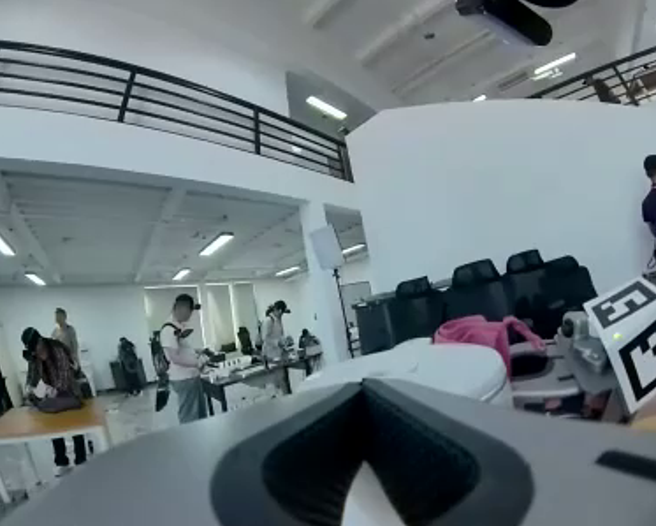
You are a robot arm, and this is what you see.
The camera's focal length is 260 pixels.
The point at x=234, y=41 has a depth from the camera of 11 feet.
The range from the camera to the point at x=532, y=305 is 6 feet.
Between the point at x=146, y=208 and the point at x=371, y=94, the one lying at greater depth is the point at x=371, y=94.
The point at x=547, y=176 sits 7 feet from the camera.
